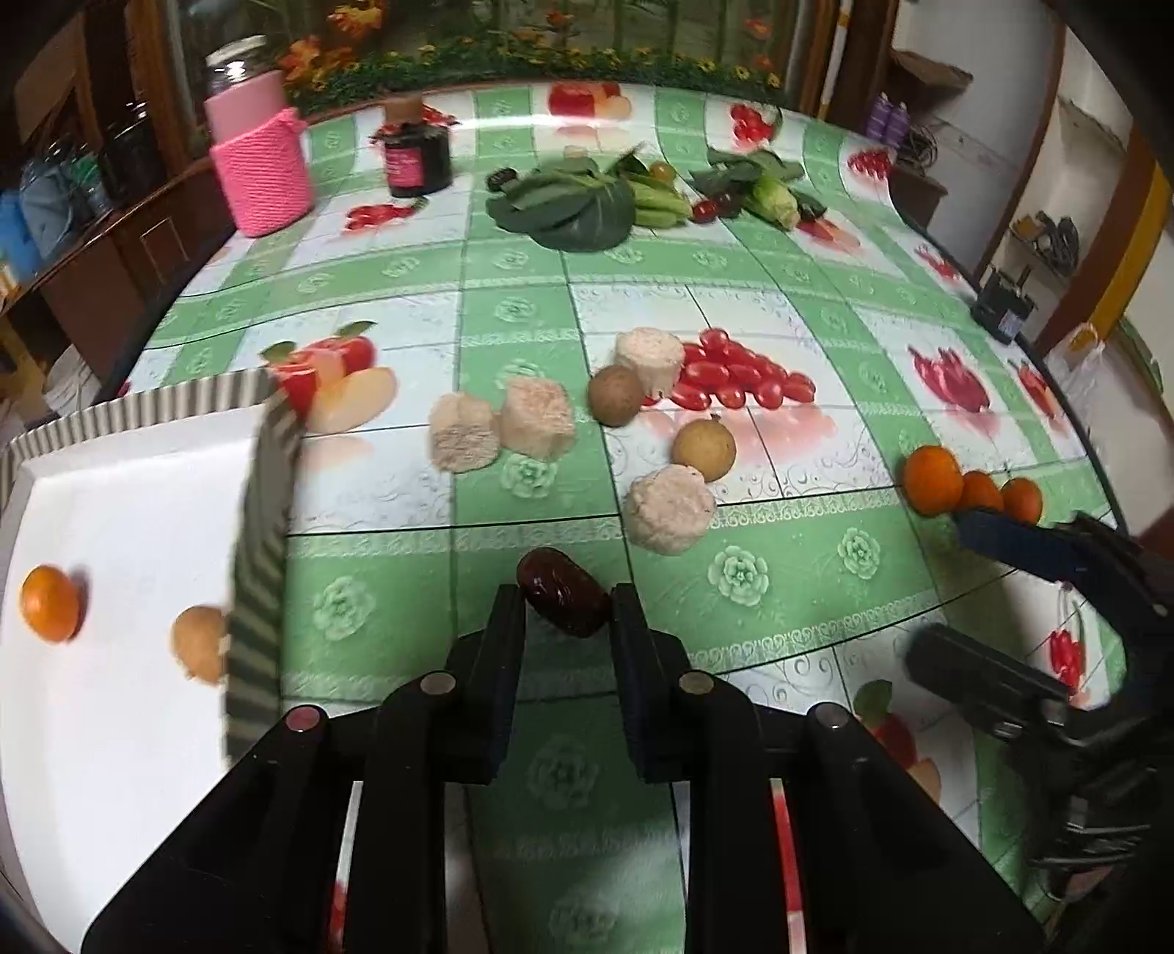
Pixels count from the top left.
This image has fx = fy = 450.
**What is the 3D position of the dark jar relative to the camera, given as x, y, z in metres with axes x right, y up, z backward?**
-0.117, 0.253, -0.282

